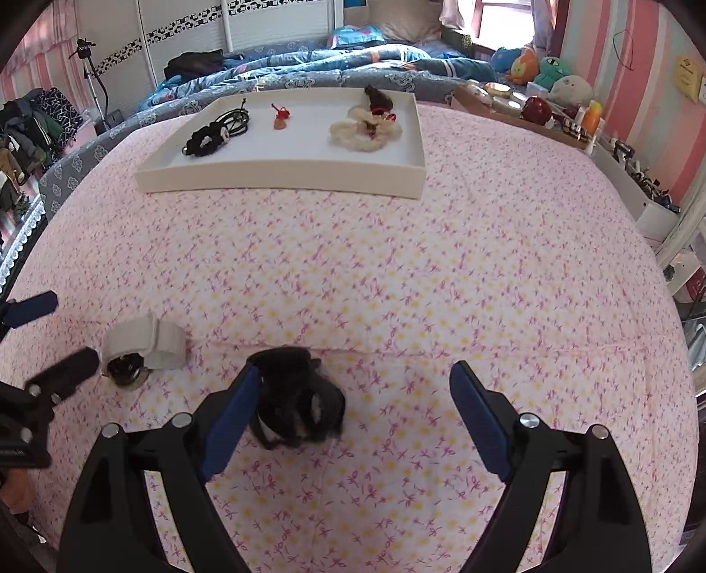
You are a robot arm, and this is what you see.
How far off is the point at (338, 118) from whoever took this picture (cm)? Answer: 34.2
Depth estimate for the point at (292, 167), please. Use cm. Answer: 22.6
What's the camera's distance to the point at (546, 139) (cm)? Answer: 36.2
